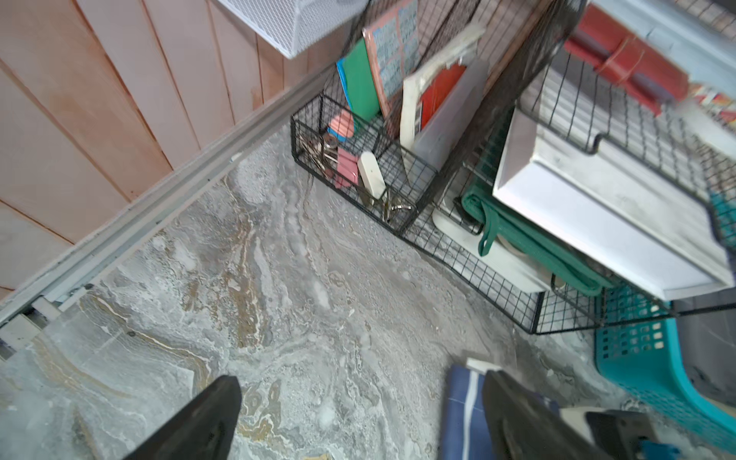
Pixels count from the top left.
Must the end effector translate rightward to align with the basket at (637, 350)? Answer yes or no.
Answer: Yes
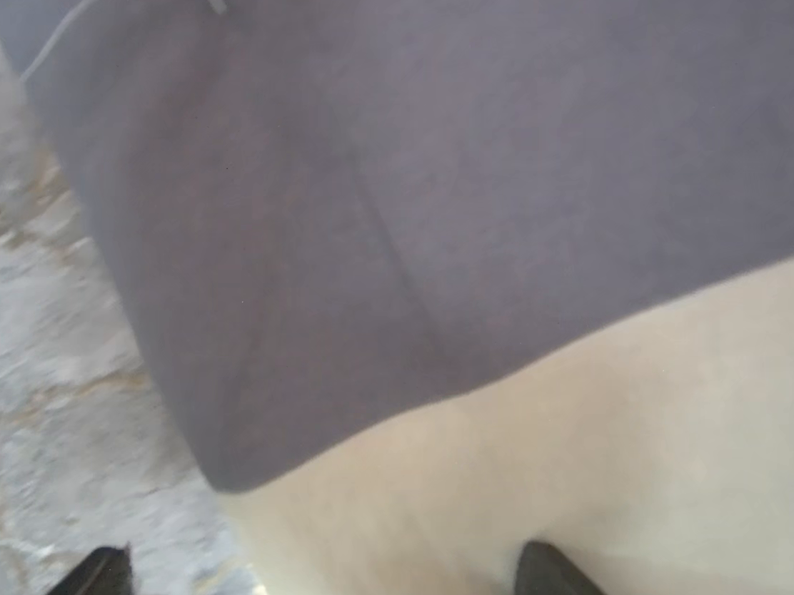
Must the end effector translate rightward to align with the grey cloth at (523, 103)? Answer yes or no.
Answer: Yes
